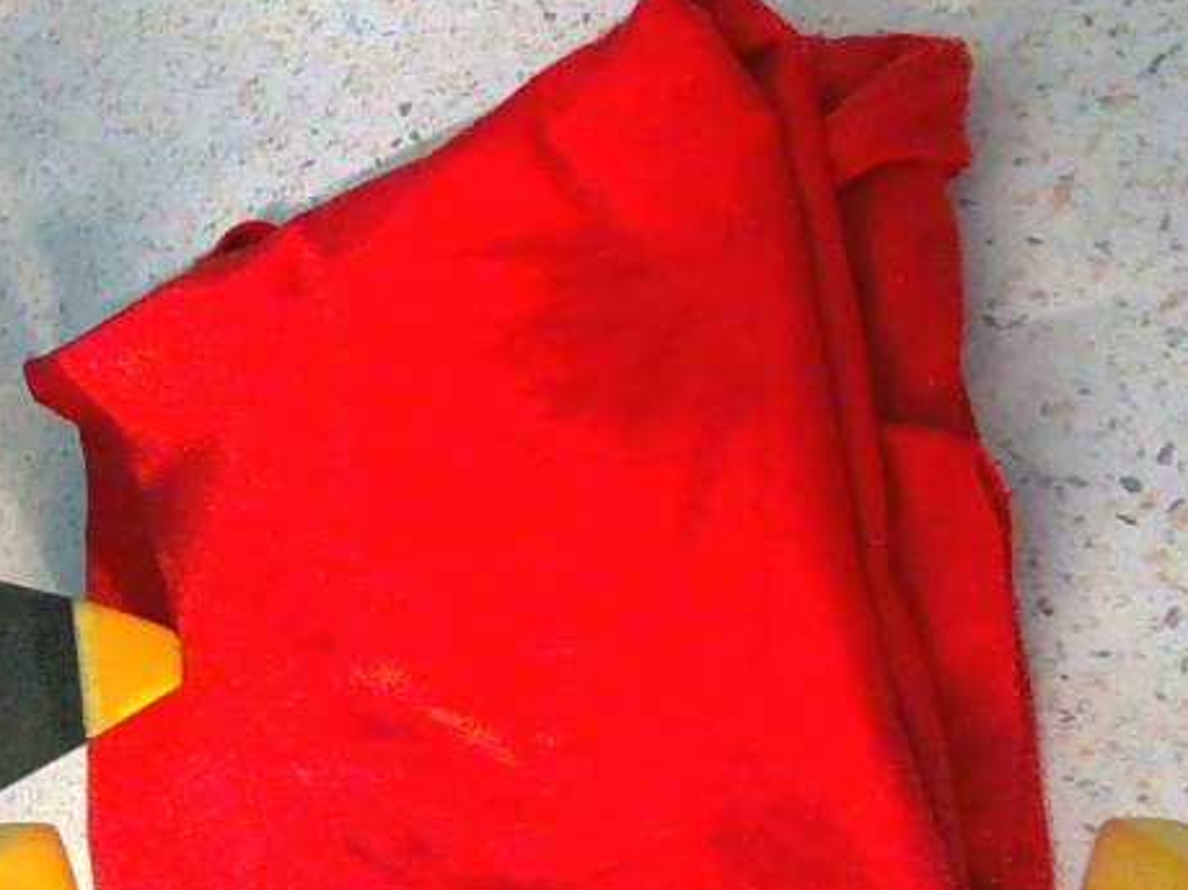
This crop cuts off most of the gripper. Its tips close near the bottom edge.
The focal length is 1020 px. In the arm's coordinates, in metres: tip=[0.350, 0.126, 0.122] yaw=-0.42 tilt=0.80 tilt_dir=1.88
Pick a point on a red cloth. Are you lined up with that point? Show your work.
Red cloth: pixel (547, 482)
Going straight down, the gripper lands at: (876, 755)
Gap right in the image ≈ -0.066 m
Gap up in the image ≈ 0.050 m
Image right, in the arm's axes = (cos(yaw), sin(yaw)) = (cos(-0.42), sin(-0.42)) = (0.913, -0.408)
Image up, in the arm's axes = (-sin(yaw), cos(yaw)) = (0.408, 0.913)
Move = gap right × image right + gap up × image up = -0.066 × (0.913, -0.408) + 0.050 × (0.408, 0.913) = (-0.040, 0.073) m
Goal = tip + move = (0.350, 0.126) + (-0.040, 0.073) = (0.310, 0.199) m
Length of the move = √((-0.040)² + 0.073²) = 0.083 m
Lined up (within 0.02 m)? 0.083 ≥ 0.02, so no
